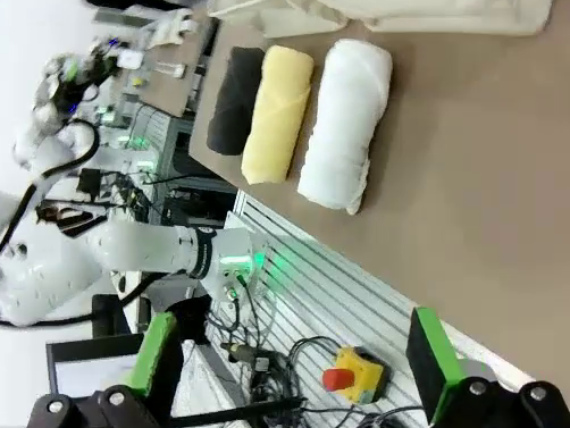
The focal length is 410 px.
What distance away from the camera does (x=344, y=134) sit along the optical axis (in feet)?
1.582

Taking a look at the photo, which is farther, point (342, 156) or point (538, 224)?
point (342, 156)

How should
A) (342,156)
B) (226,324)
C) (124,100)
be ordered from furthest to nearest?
(124,100) → (226,324) → (342,156)

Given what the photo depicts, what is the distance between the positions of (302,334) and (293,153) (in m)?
0.389

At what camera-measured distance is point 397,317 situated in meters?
0.635

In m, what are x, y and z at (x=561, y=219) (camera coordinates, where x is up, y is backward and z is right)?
(-0.005, -0.309, 0.244)

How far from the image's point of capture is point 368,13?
1.505ft

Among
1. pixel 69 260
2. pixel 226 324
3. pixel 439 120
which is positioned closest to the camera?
pixel 439 120

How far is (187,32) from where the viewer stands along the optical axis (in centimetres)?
186.5

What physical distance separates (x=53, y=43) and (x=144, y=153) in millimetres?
2810

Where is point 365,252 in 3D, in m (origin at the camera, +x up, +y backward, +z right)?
(-0.049, -0.516, 0.101)

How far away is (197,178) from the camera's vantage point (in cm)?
199.2

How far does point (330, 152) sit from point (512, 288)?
10.20 inches

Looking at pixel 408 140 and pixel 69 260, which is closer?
pixel 408 140

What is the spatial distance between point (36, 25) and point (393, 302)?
447.6 cm

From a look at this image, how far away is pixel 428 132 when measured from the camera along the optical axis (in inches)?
17.54

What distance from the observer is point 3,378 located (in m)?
3.095

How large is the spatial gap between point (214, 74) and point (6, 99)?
381.9 cm

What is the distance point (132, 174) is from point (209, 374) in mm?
1177

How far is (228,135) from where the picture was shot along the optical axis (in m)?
0.772

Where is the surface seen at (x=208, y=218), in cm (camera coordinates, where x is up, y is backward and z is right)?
(-2.5, -227.5, -42.7)

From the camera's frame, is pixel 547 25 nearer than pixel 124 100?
Yes

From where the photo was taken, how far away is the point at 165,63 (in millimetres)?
2037
